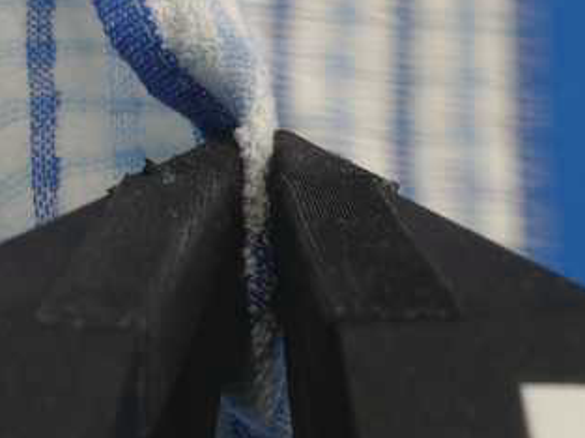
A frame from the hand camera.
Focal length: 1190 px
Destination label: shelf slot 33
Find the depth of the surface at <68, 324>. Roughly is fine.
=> The distance between the camera and the surface at <68, 324> comes out to 84 mm.
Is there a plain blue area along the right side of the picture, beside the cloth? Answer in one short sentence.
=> Yes, a plain blue area is visible on the right side.
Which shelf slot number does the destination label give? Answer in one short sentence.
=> The label gives shelf slot 33.
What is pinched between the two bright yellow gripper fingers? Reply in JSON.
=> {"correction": "The gripper fingers are black, not bright yellow.", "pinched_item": "a fold of blue and white cloth"}
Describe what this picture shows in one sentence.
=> Two black gripper fingers pinch a fold of blue and white patterned cloth, with more of the cloth and a blue area behind it.
